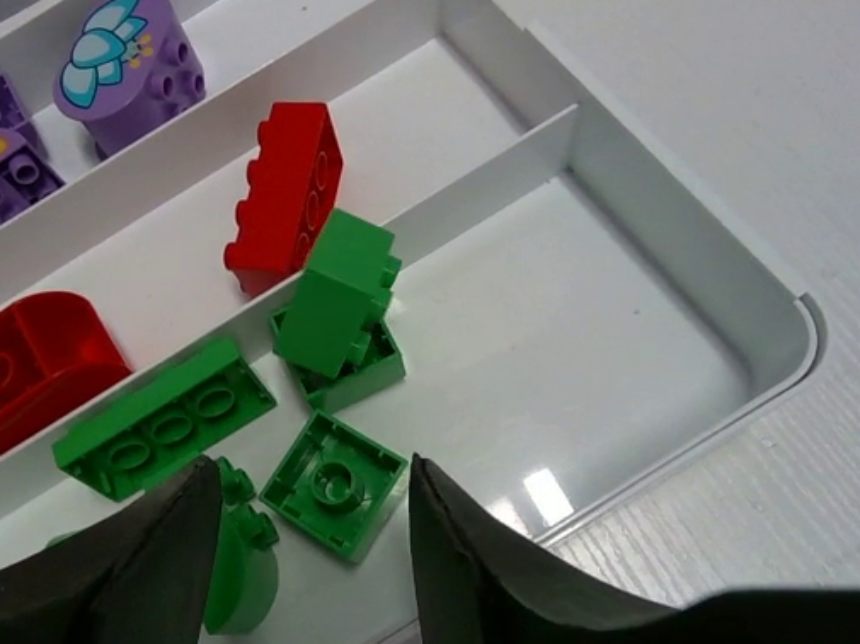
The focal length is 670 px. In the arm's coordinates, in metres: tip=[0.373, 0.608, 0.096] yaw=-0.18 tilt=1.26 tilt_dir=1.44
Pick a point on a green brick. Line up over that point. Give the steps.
Green brick: pixel (338, 488)
Where the gripper would land: (345, 514)
Error right in the image ≈ -0.003 m
Error up in the image ≈ 0.009 m
Image right, in the arm's axes = (cos(yaw), sin(yaw)) = (cos(-0.18), sin(-0.18)) = (0.984, -0.179)
Image up, in the arm's axes = (-sin(yaw), cos(yaw)) = (0.179, 0.984)
Move = error right × image right + error up × image up = -0.003 × (0.984, -0.179) + 0.009 × (0.179, 0.984) = (-0.001, 0.009) m
Target = tip + move = (0.373, 0.608) + (-0.001, 0.009) = (0.372, 0.617) m
Length of the move = √((-0.001)² + 0.009²) = 0.009 m
Lined up before moving (within 0.02 m)? 0.009 < 0.02, so yes
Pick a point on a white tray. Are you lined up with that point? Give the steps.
White tray: pixel (588, 317)
Where the gripper would land: (345, 514)
Error right in the image ≈ 0.077 m
Error up in the image ≈ 0.064 m
Image right, in the arm's axes = (cos(yaw), sin(yaw)) = (cos(-0.18), sin(-0.18)) = (0.984, -0.179)
Image up, in the arm's axes = (-sin(yaw), cos(yaw)) = (0.179, 0.984)
Move = error right × image right + error up × image up = 0.077 × (0.984, -0.179) + 0.064 × (0.179, 0.984) = (0.087, 0.049) m
Target = tip + move = (0.373, 0.608) + (0.087, 0.049) = (0.460, 0.657) m
Length of the move = √(0.087² + 0.049²) = 0.100 m
Lined up (within 0.02 m)? 0.100 ≥ 0.02, so no
